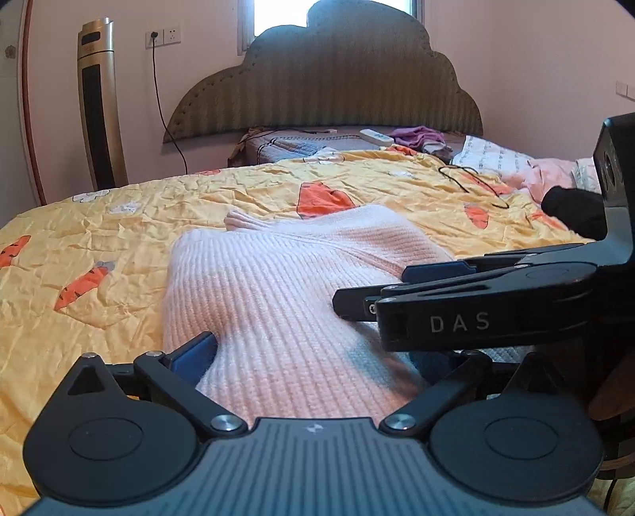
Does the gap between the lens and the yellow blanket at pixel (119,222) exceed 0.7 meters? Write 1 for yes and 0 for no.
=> 0
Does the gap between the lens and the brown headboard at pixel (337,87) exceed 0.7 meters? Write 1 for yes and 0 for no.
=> 1
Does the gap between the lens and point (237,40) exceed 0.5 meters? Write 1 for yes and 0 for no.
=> 1
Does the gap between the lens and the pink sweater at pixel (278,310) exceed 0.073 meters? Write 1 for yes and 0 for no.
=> 1
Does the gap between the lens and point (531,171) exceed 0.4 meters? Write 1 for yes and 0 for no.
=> 1
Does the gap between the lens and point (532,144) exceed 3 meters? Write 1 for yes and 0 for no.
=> 0
